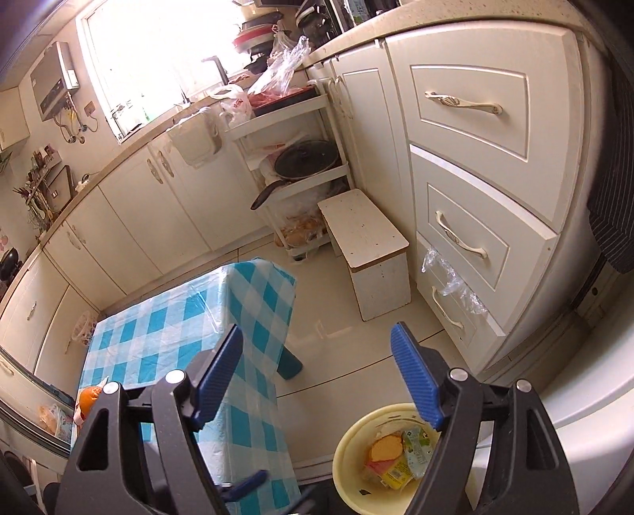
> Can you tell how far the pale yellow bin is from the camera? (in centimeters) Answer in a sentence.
From where the picture was taken, the pale yellow bin is about 34.1 cm away.
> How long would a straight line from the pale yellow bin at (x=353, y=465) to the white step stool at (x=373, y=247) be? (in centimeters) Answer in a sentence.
The distance of the pale yellow bin at (x=353, y=465) from the white step stool at (x=373, y=247) is about 51.9 cm.
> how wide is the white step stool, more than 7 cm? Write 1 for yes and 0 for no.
1
